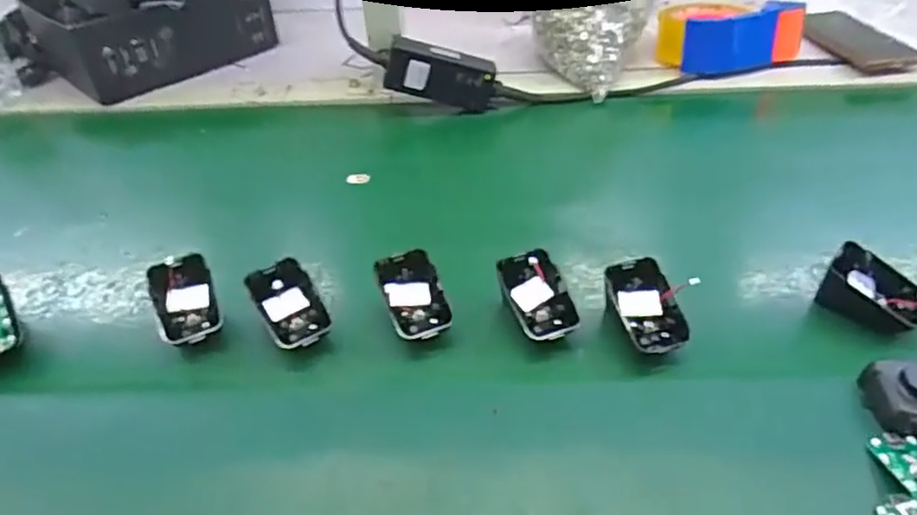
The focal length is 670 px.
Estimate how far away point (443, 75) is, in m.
0.692
